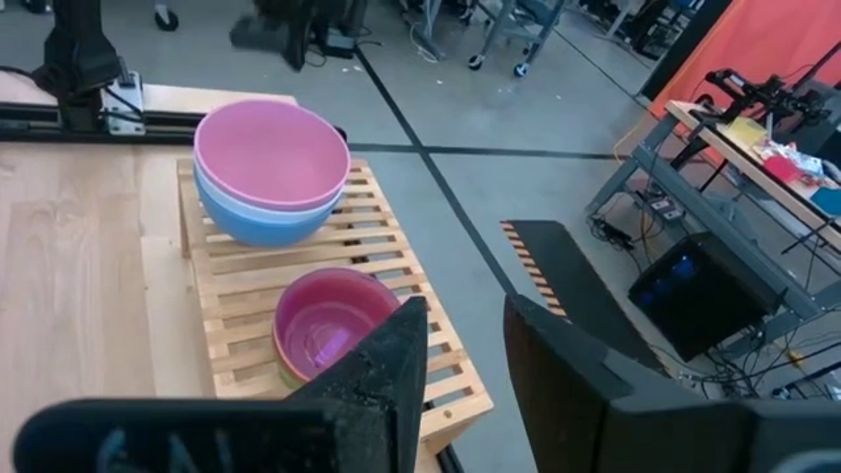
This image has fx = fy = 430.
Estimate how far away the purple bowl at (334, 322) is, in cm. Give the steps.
Physical span ≈ 10.7 cm
Edge pixels: (278, 353), (369, 274)
Span in pixels = √((369 - 278)² + (353 - 274)²) = 121 px
Depth = focal length · physical span / span in pixels = 430 · 10.7 / 121 = 38.0 cm
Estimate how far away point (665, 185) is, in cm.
239.4
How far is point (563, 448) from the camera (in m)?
0.072
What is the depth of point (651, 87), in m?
4.901
